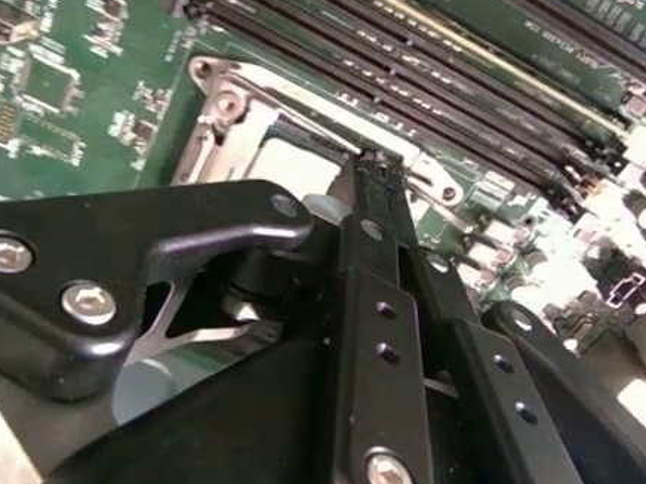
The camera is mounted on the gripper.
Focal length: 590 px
[request] Please tell me the depth of the surface at (31, 219) as seen from the camera. [centimetres] No need to be exact.
[reply] 8
[request] Find the depth of the surface at (448, 116). [centimetres] No need to be exact.
[reply] 19
[request] What's the depth to the surface at (325, 117) in centimetres? No need to be exact.
[reply] 19
[request] Depth to the surface at (581, 249), please. [centimetres] No need to be exact.
[reply] 22
